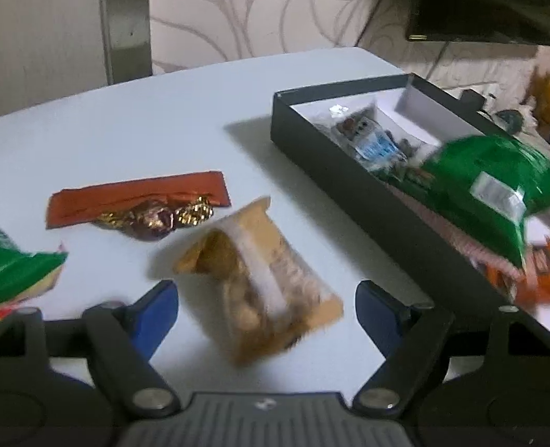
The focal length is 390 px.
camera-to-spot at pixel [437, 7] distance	57.4 centimetres.
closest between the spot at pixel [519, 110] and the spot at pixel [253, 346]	The spot at pixel [253, 346].
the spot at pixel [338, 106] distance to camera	30.8 centimetres.
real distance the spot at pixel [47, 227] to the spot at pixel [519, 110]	145.4 centimetres.
